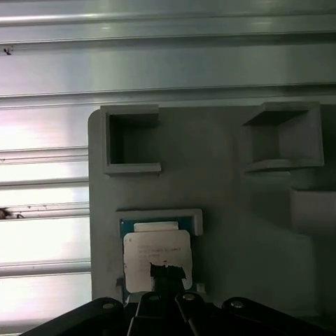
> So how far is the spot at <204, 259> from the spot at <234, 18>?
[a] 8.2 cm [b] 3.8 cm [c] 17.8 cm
c
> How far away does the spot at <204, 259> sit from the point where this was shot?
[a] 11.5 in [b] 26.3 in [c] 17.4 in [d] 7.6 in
d
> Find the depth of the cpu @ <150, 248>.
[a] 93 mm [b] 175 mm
b
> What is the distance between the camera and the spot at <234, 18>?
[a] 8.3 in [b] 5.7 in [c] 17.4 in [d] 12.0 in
a
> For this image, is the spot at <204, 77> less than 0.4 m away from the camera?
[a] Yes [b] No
a
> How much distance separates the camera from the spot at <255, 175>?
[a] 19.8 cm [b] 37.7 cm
a
